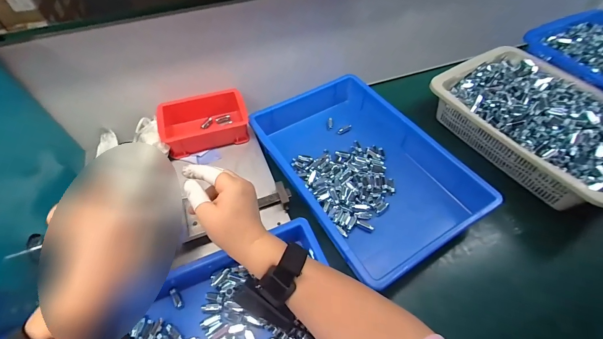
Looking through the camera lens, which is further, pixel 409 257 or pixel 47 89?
pixel 47 89

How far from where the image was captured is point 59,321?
0.259 m

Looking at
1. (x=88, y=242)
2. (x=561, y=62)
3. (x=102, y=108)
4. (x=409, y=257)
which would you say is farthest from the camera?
(x=561, y=62)

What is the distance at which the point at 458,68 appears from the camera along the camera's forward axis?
0.576 meters

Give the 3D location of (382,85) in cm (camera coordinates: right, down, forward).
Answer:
(18.7, -19.4, 67.6)

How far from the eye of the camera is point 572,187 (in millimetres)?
427

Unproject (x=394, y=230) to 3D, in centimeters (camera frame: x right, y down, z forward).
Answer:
(13.9, 9.1, 43.7)

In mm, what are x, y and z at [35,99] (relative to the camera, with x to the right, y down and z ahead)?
(-416, -110, 457)

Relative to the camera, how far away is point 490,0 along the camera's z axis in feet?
2.263

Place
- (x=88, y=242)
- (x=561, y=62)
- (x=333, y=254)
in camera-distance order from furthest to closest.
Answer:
(x=561, y=62) > (x=333, y=254) > (x=88, y=242)

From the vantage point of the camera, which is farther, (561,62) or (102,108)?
(561,62)

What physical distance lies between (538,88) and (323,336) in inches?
21.64

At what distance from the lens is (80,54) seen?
43.9 cm

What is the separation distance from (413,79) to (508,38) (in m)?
0.218

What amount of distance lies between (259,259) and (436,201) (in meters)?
0.307

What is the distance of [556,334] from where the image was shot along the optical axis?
34.8 centimetres

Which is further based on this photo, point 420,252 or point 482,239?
point 482,239

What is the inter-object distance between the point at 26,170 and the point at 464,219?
678mm

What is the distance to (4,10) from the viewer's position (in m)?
1.538

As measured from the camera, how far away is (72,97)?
0.476 m

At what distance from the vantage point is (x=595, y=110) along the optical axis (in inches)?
19.06

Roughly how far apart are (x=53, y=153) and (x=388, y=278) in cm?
56.8

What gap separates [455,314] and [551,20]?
0.643 m
